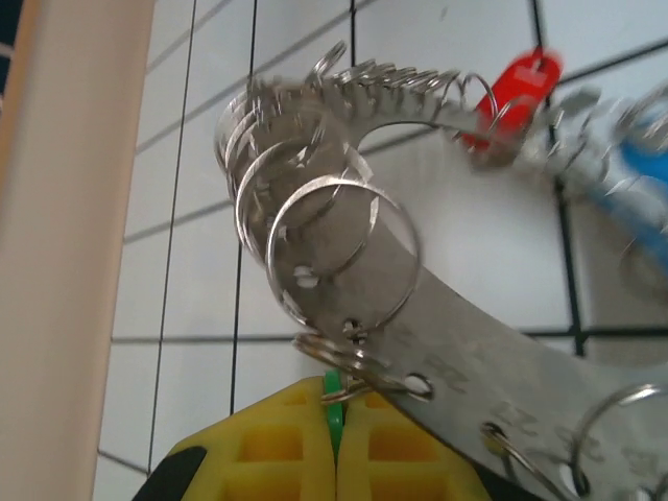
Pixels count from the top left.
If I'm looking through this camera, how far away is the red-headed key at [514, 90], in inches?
approximately 6.8 in

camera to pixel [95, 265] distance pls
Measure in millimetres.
approximately 438 mm

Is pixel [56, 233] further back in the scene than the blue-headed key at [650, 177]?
yes

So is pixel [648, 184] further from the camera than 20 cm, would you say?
no

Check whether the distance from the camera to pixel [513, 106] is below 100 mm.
no

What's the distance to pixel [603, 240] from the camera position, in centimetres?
approximately 14.6 cm

